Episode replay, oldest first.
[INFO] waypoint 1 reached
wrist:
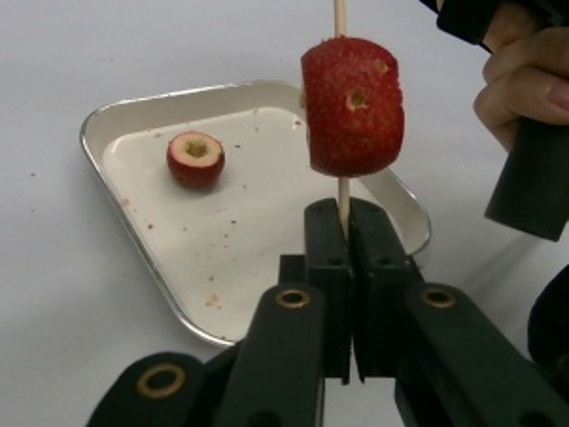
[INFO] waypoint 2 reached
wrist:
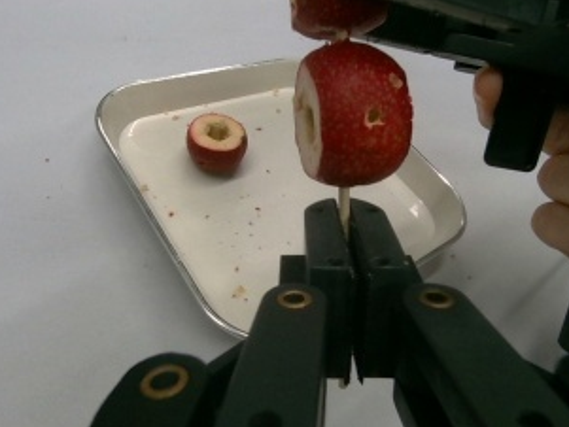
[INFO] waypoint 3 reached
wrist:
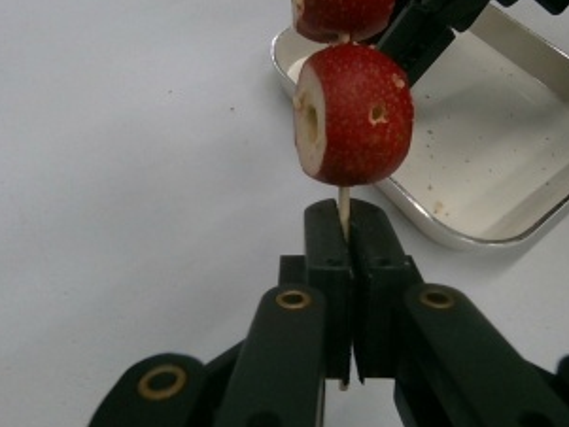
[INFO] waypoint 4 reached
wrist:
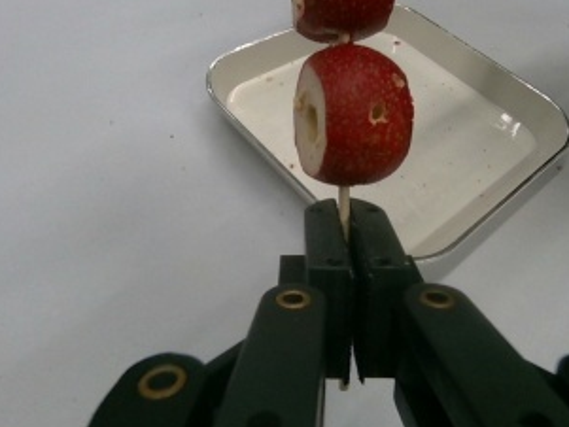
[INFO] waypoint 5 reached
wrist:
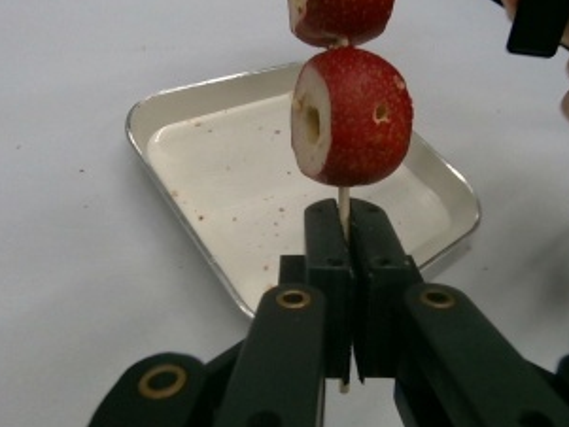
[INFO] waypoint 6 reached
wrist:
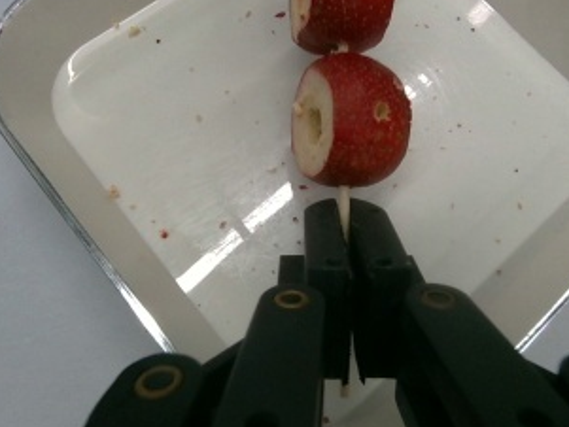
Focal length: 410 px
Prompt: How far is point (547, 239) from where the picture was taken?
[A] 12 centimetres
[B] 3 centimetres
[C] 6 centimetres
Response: [A] 12 centimetres

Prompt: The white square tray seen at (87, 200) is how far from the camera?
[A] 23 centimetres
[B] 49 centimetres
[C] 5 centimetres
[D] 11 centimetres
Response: [D] 11 centimetres

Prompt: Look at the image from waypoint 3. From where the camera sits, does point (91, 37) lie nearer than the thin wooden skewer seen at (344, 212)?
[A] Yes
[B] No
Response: [B] No

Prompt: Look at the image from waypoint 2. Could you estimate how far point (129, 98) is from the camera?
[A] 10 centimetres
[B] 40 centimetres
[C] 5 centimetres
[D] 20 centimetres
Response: [D] 20 centimetres

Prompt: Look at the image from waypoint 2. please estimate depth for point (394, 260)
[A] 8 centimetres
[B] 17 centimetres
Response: [A] 8 centimetres

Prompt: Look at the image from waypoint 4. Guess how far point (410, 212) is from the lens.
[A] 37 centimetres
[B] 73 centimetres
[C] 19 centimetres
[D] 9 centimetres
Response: [C] 19 centimetres

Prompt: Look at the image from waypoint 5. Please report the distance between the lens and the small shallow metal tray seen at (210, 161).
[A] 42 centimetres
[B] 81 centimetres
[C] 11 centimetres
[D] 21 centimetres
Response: [D] 21 centimetres

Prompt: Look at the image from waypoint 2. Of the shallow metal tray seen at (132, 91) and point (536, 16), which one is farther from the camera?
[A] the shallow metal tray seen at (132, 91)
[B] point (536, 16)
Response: [A] the shallow metal tray seen at (132, 91)

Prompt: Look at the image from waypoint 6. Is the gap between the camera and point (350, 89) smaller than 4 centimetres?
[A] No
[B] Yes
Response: [A] No

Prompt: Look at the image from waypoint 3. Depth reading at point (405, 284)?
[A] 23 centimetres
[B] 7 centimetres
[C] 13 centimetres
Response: [B] 7 centimetres

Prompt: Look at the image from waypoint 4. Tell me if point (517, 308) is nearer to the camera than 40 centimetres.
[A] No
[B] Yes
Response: [B] Yes

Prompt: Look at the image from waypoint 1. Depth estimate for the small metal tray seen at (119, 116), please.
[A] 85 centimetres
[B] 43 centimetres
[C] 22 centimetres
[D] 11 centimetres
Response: [C] 22 centimetres

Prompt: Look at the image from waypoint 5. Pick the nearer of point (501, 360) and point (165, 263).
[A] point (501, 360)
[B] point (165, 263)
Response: [A] point (501, 360)

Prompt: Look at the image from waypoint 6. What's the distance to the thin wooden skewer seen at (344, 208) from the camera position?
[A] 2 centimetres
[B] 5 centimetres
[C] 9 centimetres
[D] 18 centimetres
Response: [C] 9 centimetres

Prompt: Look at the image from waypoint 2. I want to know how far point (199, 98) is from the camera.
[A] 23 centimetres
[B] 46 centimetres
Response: [A] 23 centimetres

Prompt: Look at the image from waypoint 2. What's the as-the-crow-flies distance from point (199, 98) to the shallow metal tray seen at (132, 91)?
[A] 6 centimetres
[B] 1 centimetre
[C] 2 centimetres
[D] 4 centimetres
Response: [D] 4 centimetres

